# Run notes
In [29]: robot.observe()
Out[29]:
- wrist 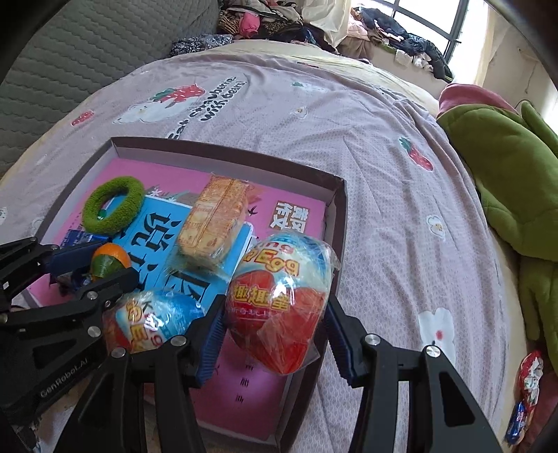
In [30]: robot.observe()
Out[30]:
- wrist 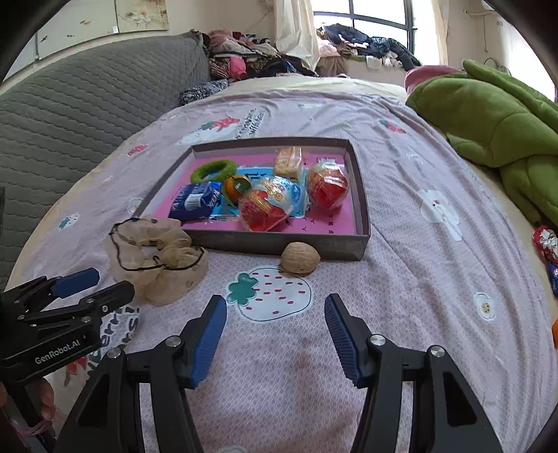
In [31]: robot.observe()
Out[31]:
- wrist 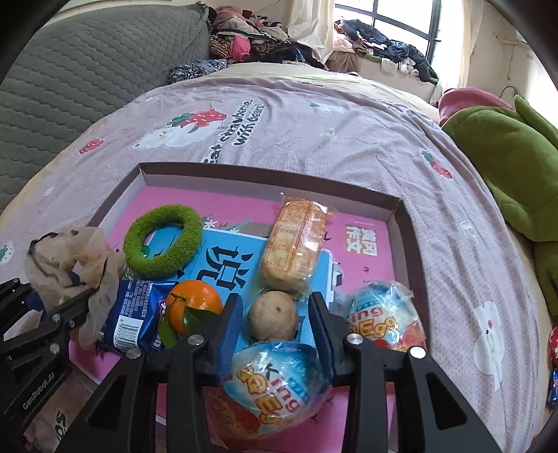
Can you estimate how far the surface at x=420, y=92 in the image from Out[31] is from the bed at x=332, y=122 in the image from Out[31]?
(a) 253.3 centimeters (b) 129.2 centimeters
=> a
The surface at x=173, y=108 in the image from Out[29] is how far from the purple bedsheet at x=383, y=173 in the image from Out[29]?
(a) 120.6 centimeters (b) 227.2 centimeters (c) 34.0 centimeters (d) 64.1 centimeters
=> c
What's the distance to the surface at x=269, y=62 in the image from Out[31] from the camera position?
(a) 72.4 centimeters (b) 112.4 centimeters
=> b
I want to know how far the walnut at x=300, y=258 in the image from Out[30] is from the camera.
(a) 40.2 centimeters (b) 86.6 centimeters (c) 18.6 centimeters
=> c
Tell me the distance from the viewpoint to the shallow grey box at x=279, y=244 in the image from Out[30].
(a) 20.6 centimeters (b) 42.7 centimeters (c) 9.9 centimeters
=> a
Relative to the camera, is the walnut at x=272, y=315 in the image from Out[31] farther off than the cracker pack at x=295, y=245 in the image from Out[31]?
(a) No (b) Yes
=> a
